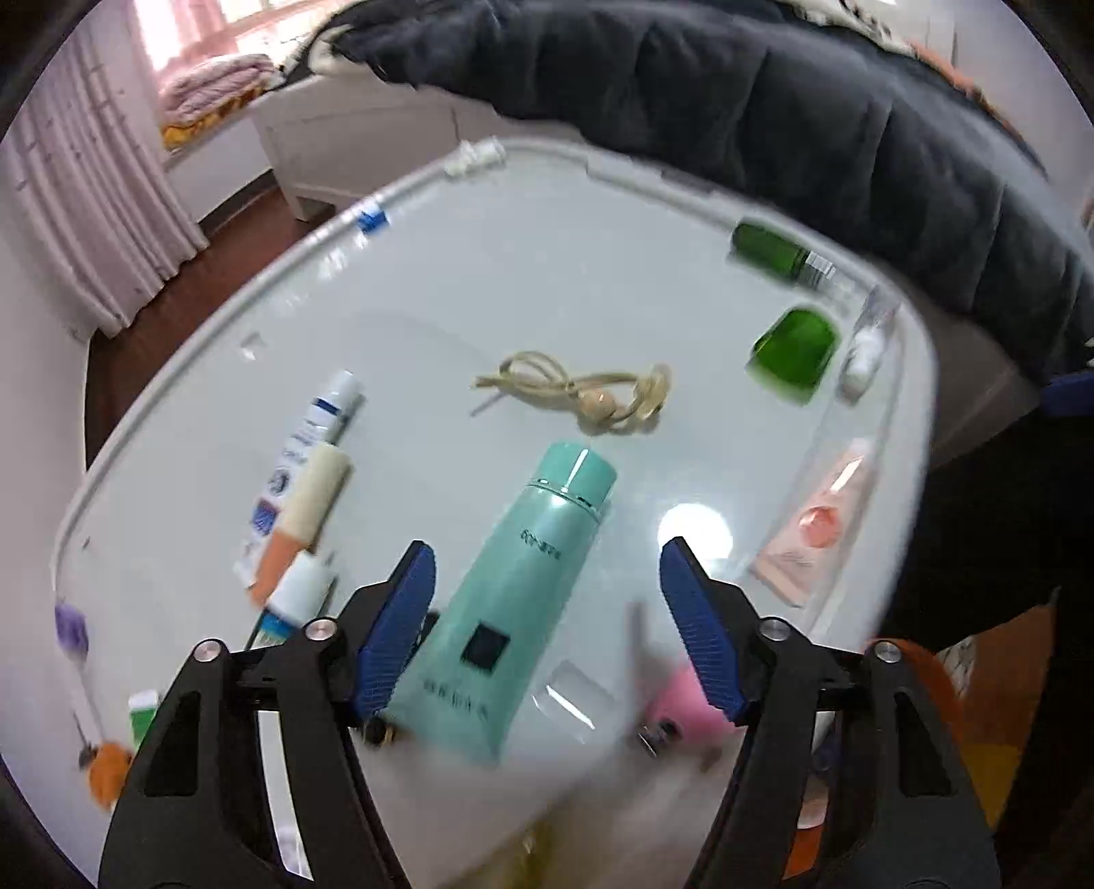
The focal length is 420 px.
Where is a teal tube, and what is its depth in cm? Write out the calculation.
Pixel: (520, 595)
Endpoints: (466, 572), (558, 622)
Apparent size = √((558 - 466)² + (622 - 572)²) = 105 px
Physical size ≈ 3.4 cm
Distance = focal length × physical size / apparent size = 420 × 3.4 / 105 = 13.6 cm
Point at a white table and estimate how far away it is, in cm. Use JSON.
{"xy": [548, 288], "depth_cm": 22.8}
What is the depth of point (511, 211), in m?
0.274
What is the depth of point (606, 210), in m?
0.269
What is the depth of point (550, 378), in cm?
19.5
